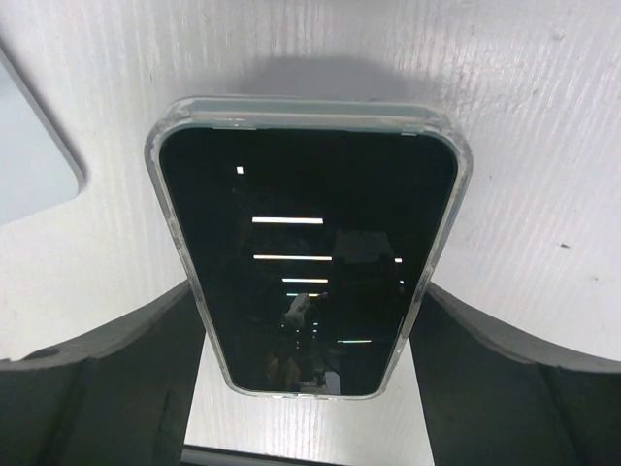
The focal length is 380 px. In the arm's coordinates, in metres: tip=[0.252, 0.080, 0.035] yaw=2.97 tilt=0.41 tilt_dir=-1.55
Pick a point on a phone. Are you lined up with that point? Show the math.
Phone: pixel (311, 211)
Where the gripper would land: (308, 282)
Gap right in the image ≈ 0.005 m
Gap up in the image ≈ 0.046 m
Image right, in the arm's axes = (cos(yaw), sin(yaw)) = (cos(2.97), sin(2.97)) = (-0.985, 0.171)
Image up, in the arm's axes = (-sin(yaw), cos(yaw)) = (-0.171, -0.985)
Move = gap right × image right + gap up × image up = 0.005 × (-0.985, 0.171) + 0.046 × (-0.171, -0.985) = (-0.013, -0.044) m
New position = tip + move = (0.252, 0.080) + (-0.013, -0.044) = (0.239, 0.036) m
Distance to move = √((-0.013)² + (-0.044)²) = 0.046 m
Lined up (within 0.02 m)? 0.046 ≥ 0.02, so no
